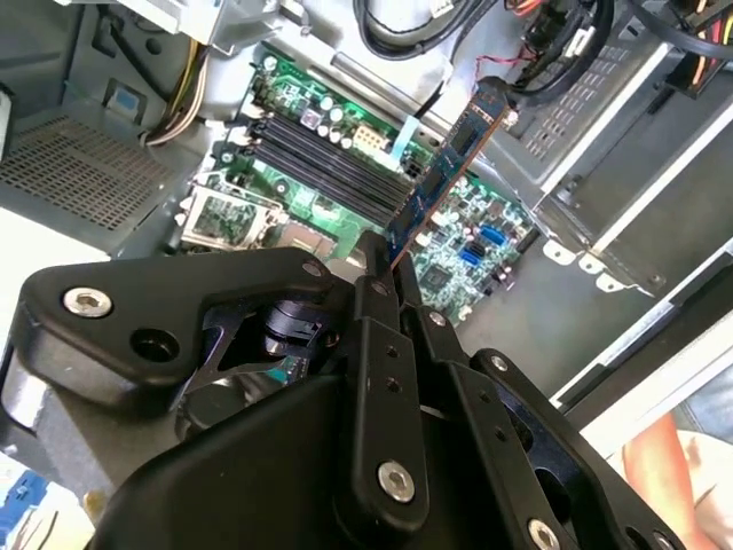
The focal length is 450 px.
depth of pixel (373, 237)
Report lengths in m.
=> 0.156m
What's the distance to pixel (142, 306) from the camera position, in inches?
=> 2.9in
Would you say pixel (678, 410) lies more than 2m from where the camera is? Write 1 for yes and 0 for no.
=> 0
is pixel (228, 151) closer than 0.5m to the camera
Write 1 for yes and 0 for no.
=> 1
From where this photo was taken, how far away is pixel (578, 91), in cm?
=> 21.8cm
